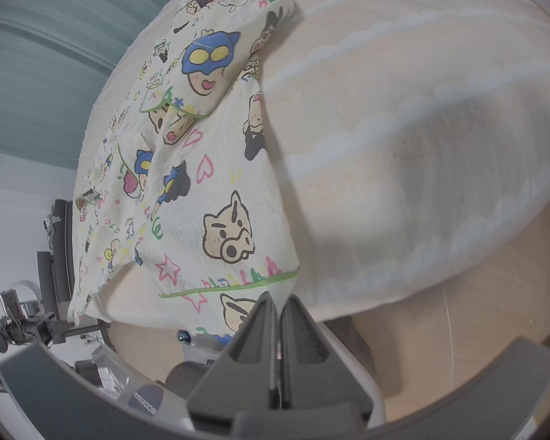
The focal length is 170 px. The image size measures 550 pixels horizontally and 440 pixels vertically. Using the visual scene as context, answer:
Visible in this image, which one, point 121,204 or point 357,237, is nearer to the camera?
point 357,237

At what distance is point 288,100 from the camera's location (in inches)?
4.06

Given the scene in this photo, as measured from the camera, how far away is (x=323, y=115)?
9.5 centimetres

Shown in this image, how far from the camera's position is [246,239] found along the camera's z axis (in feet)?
0.318

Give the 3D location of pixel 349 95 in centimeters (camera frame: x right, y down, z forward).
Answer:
(4.7, -7.7, 8.8)

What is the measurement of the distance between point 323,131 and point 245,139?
49 millimetres

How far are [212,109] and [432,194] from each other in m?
0.161

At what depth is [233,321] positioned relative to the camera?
10.5cm

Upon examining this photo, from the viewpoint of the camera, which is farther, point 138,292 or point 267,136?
point 138,292

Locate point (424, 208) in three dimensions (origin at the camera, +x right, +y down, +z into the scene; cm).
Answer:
(7.7, -0.4, 7.3)

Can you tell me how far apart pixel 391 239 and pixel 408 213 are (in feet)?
0.051

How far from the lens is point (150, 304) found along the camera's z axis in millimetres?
168

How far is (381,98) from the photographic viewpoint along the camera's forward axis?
79mm

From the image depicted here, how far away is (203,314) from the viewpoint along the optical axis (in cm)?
11.5

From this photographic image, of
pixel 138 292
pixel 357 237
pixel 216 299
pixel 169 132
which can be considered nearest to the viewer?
pixel 357 237

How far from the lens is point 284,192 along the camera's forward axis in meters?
0.103

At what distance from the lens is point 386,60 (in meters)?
0.075

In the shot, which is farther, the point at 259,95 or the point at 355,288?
the point at 259,95

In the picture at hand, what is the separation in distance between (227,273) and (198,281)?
0.028 meters

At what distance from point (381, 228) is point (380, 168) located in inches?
1.25

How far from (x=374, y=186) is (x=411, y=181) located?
0.021 m

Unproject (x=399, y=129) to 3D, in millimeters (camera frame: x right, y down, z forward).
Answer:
(70, -49, 76)

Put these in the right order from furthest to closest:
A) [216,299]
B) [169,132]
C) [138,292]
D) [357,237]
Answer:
[138,292] > [169,132] > [216,299] > [357,237]
